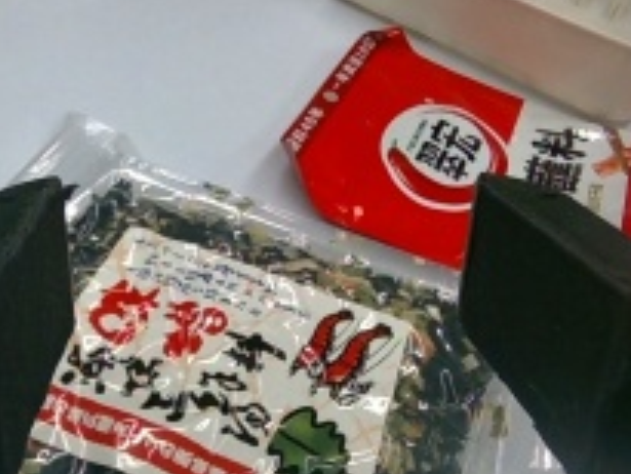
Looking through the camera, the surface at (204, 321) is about 245 millimetres away.
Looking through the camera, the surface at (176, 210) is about 287 millimetres away.
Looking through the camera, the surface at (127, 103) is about 352 millimetres away.
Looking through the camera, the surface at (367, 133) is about 354 millimetres away.
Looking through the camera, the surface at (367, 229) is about 308 millimetres away.
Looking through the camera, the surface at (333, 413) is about 229 millimetres away.
